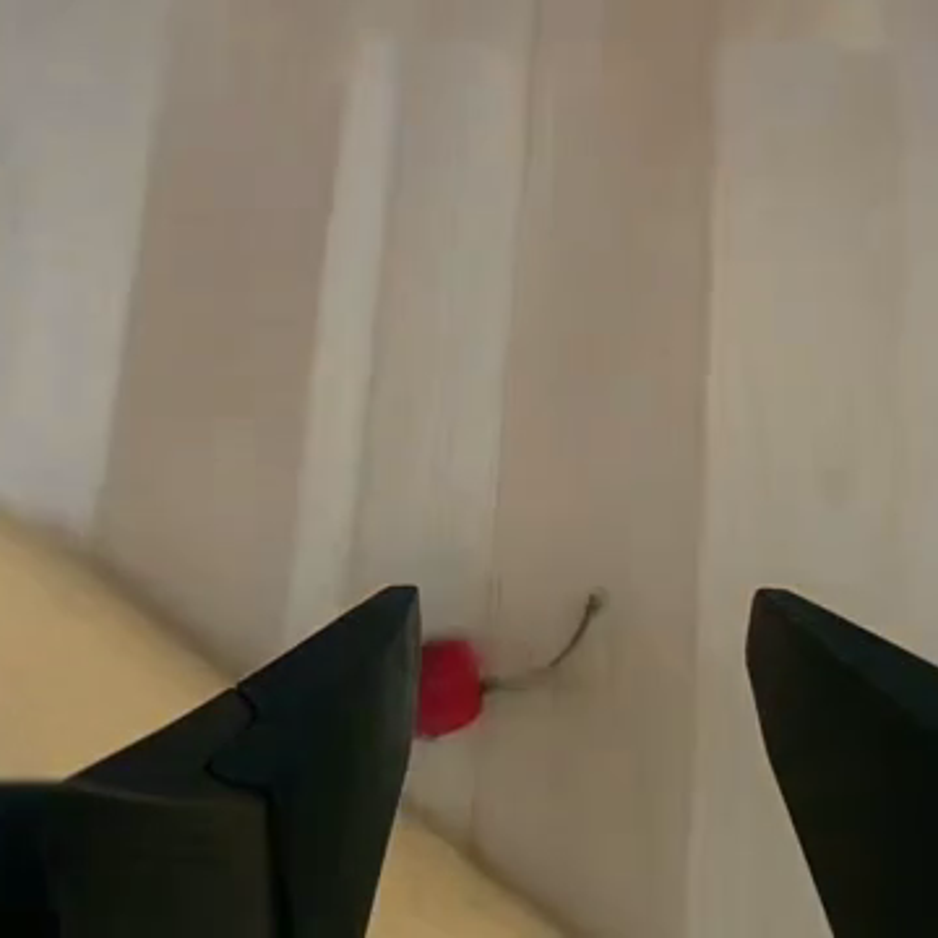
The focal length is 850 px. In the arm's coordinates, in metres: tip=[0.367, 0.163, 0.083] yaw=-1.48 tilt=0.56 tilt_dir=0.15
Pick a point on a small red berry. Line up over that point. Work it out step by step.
Small red berry: at (449, 691)
Going straight down, the gripper lands at: (572, 640)
Error right in the picture ~ -0.027 m
Error up in the picture ~ -0.012 m
Picture right, in the arm's axes = (cos(yaw), sin(yaw)) = (cos(-1.48), sin(-1.48)) = (0.091, -0.996)
Picture up, in the arm's axes = (-sin(yaw), cos(yaw)) = (0.996, 0.091)
Move = error right * picture right + error up * picture up = -0.027 * (0.091, -0.996) + (-0.012) * (0.996, 0.091) = (-0.014, 0.026) m
Target = tip + move = (0.367, 0.163) + (-0.014, 0.026) = (0.353, 0.189) m
Distance to move = sqrt((-0.014)**2 + 0.026**2) = 0.030 m
Lined up before moving (within 0.02 m)? 0.030 >= 0.02, so no
